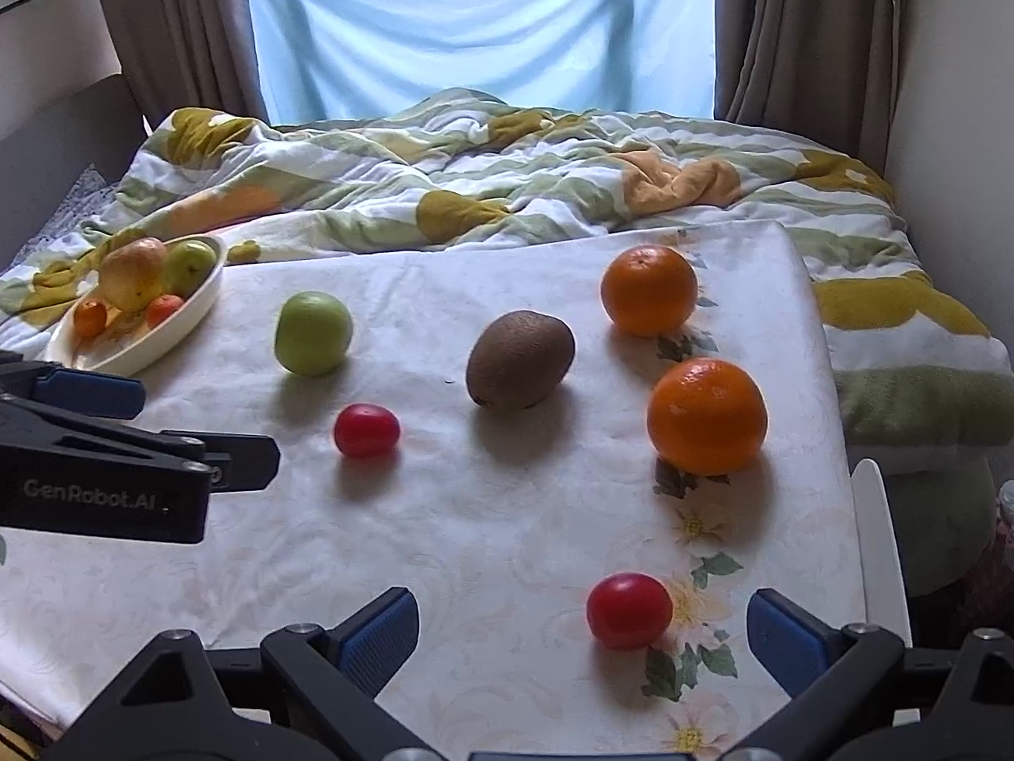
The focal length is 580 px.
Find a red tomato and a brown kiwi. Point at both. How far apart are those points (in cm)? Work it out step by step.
Red tomato: pixel (368, 429), depth: about 27.6 cm
Brown kiwi: pixel (519, 359), depth: about 28.2 cm
Gap in the image plane: about 8.3 cm
Depth gap = 28.2 - 27.6 = 0.6 cm
Total distance = sqrt(gap in the image plane^2 + depth gap^2) = sqrt(8.3^2 + 0.6^2) = 8.3 cm
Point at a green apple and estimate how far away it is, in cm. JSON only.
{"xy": [313, 332], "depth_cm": 30.7}
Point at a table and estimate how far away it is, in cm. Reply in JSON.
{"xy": [494, 524], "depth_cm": 25.9}
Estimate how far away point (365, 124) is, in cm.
118.1
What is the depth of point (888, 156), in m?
1.073
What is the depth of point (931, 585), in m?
0.577
